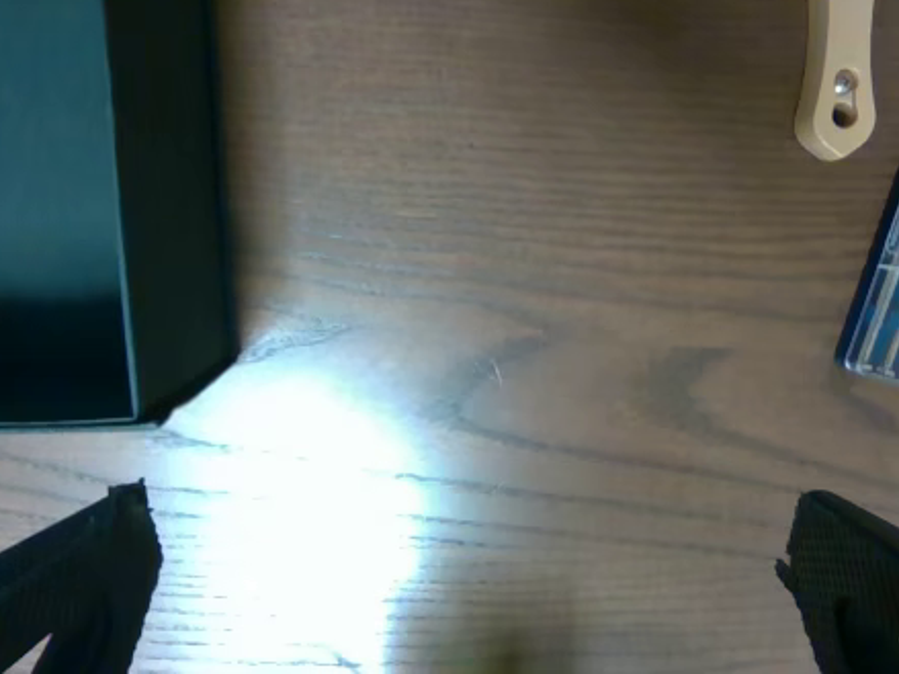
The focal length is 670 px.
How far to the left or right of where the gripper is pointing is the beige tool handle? In the left-right direction, the beige tool handle is displaced from the claw by 145 mm right.
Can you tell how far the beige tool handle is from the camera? The beige tool handle has a depth from the camera of 263 mm.
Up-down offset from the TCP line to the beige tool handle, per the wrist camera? According to the wrist camera, the beige tool handle sits relative to the claw's center line at 31 mm up.
